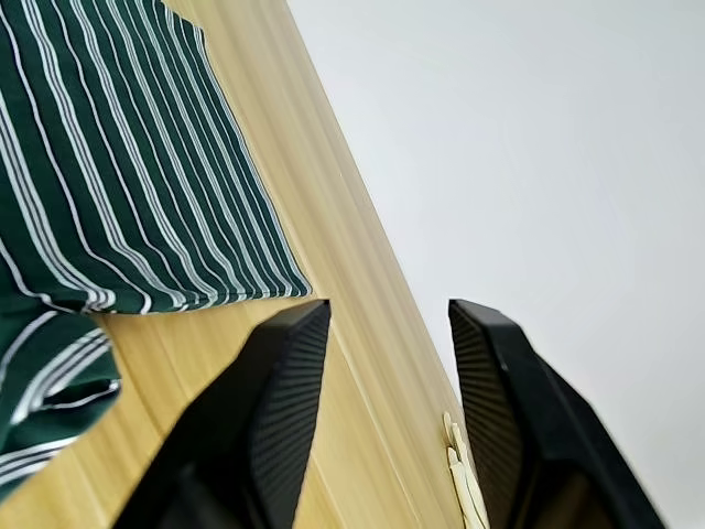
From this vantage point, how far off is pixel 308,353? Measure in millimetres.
81 mm

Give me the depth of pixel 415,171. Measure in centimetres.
63.9 cm

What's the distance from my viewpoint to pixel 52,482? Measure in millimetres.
123 mm

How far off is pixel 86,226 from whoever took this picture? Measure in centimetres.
15.6 cm

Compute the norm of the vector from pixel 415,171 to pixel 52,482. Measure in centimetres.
63.2 cm

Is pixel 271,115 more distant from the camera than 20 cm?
yep

